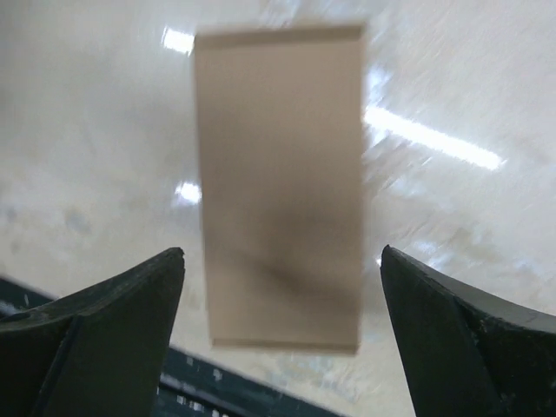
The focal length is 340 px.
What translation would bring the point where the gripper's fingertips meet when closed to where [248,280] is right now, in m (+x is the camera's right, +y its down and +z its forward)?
(-0.020, 0.020, 0.048)

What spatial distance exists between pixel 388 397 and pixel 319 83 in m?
0.233

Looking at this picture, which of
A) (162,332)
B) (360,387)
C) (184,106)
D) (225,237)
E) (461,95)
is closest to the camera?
(162,332)

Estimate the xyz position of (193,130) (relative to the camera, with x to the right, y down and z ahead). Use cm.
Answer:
(-6.4, -5.8, 23.8)

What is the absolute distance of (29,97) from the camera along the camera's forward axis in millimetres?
246

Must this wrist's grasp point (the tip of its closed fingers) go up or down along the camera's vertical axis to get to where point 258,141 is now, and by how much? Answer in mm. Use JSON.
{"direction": "up", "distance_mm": 57}

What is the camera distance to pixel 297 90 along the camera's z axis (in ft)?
0.580

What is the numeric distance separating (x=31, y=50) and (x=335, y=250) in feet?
0.831

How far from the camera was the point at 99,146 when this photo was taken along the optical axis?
9.74 inches

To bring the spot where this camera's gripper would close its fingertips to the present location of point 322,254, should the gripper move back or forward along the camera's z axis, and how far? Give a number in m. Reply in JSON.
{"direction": "forward", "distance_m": 0.040}

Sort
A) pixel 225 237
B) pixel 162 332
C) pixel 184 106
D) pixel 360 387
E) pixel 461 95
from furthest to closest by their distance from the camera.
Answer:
1. pixel 360 387
2. pixel 184 106
3. pixel 461 95
4. pixel 225 237
5. pixel 162 332

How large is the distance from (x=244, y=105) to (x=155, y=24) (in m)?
0.106

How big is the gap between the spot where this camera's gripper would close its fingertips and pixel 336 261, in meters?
0.051

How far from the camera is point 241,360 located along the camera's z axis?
0.268 meters

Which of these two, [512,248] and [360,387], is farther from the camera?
[360,387]

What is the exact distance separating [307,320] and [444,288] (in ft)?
0.378

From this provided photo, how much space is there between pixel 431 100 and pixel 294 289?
0.485 feet

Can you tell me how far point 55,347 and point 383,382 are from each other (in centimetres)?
24.9

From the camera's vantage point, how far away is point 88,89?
0.241 m

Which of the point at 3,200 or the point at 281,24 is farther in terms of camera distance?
the point at 3,200

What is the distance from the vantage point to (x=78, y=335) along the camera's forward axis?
73 mm

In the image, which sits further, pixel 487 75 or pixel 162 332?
pixel 487 75

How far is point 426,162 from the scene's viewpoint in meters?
0.225

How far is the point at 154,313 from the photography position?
0.114 meters

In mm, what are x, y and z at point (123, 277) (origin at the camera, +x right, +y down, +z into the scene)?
(-50, 20, 105)

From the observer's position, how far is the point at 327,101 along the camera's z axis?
17.7 cm

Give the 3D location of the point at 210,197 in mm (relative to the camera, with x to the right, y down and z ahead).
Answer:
(-42, -9, 192)
